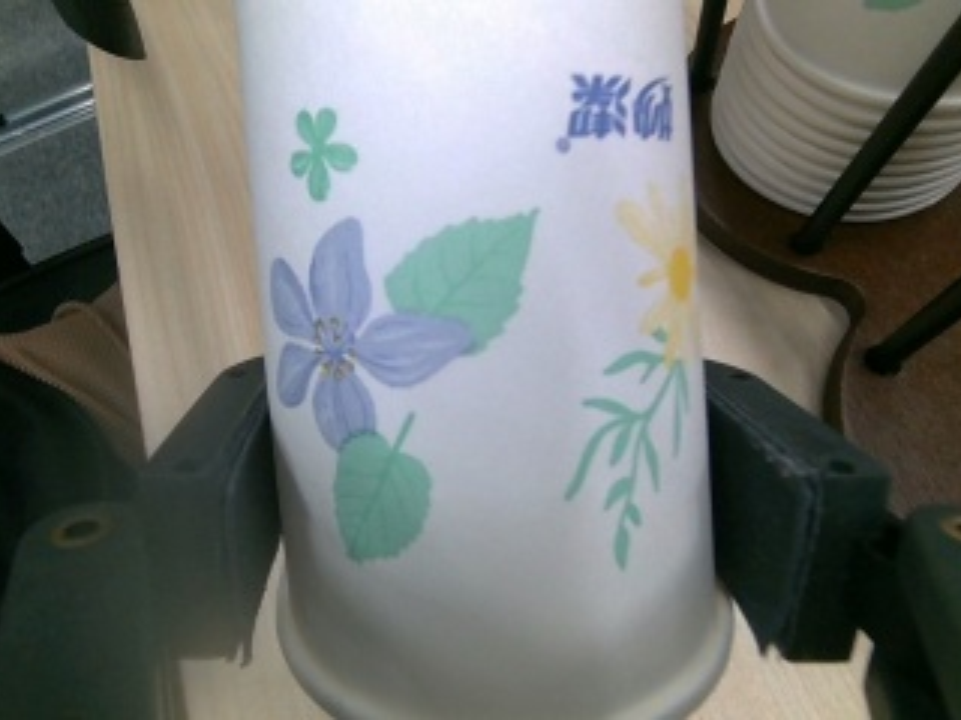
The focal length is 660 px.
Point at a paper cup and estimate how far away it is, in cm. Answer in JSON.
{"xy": [469, 139], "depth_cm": 5.4}
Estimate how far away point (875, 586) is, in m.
0.06
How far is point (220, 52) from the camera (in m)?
0.26
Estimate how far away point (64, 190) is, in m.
1.12
